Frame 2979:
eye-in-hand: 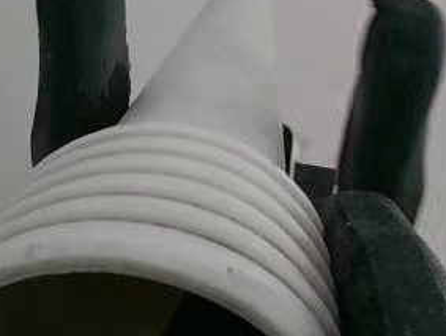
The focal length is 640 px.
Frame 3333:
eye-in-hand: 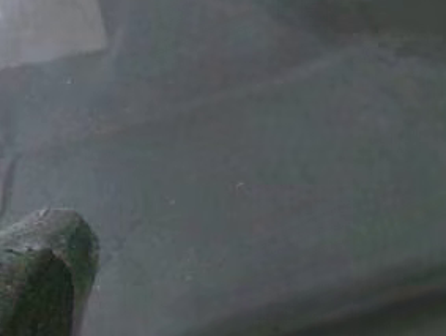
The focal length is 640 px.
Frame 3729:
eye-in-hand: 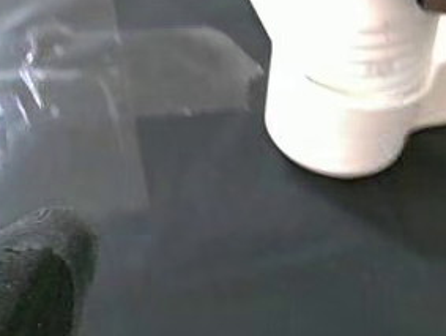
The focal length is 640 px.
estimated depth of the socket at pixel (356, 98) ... 0.190 m
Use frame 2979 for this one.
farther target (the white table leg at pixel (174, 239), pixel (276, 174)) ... pixel (276, 174)
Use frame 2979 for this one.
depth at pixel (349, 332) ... 0.065 m
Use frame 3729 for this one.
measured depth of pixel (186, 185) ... 0.210 m
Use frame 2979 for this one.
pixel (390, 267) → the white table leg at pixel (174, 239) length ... 0.023 m
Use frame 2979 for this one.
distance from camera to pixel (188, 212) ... 0.065 m
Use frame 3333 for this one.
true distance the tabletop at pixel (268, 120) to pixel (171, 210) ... 0.036 m
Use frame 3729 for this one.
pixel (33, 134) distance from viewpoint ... 0.218 m
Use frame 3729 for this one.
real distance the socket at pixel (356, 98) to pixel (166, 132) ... 0.069 m
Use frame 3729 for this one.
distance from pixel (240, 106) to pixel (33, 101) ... 0.072 m
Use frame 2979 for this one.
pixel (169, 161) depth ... 0.074 m
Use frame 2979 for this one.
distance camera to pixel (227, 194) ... 0.071 m
